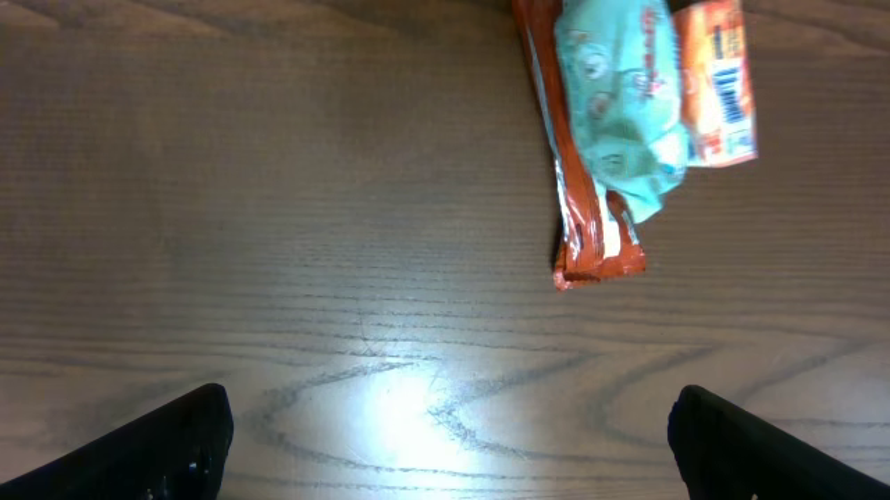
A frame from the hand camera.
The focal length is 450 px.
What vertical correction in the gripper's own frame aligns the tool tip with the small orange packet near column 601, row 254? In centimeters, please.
3.8 down
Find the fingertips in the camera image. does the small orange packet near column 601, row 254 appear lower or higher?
higher
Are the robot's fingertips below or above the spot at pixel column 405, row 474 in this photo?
above
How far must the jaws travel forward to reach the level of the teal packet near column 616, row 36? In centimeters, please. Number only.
15.0
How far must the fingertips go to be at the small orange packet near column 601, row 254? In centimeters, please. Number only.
17.6
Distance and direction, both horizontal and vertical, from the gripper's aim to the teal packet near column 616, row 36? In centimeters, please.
7.5 right; 7.0 up
